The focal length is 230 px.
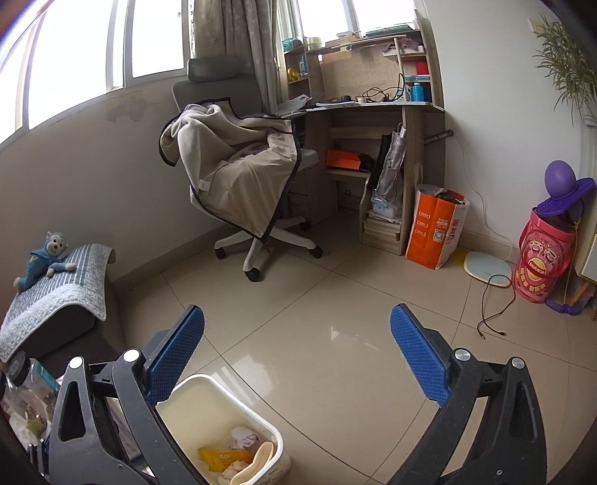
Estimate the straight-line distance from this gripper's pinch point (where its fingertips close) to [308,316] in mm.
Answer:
703

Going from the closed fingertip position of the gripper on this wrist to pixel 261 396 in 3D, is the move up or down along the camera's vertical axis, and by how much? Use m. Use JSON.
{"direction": "down", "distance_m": 0.392}

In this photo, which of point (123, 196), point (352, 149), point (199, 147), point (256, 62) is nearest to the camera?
point (199, 147)

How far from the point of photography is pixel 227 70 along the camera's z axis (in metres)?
0.964

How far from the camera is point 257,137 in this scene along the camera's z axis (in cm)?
90.8

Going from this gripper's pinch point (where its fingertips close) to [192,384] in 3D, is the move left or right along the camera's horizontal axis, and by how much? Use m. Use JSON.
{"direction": "left", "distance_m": 0.194}

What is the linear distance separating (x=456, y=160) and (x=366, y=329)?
88.4cm

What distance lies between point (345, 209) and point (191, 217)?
1.031 m

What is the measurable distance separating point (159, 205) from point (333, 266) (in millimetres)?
959

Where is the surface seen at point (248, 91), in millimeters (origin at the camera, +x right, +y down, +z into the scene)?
(-283, -849, 1061)

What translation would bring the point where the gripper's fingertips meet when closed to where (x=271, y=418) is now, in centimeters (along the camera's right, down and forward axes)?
(-7.5, 42.3, 34.9)

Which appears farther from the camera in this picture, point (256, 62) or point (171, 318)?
point (256, 62)

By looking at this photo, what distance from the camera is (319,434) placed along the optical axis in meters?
0.426

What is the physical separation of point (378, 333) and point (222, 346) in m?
0.527

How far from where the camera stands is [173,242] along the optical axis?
46.59 inches

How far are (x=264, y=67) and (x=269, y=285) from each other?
46.82 inches

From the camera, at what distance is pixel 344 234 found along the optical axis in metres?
1.289

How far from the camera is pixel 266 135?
0.930 meters

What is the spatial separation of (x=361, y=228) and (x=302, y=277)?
1.345 feet

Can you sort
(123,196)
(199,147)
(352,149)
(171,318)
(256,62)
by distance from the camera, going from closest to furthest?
(199,147), (171,318), (123,196), (256,62), (352,149)

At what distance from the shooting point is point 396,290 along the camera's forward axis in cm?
84.7

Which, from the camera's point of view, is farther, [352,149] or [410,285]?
[352,149]

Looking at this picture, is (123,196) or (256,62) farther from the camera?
(256,62)

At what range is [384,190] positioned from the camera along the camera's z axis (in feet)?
3.029

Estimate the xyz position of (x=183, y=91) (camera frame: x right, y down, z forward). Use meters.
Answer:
(-0.580, -0.764, 0.862)

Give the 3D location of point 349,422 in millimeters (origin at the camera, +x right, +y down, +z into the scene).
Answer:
(129, 452, 446)

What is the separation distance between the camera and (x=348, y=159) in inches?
48.94
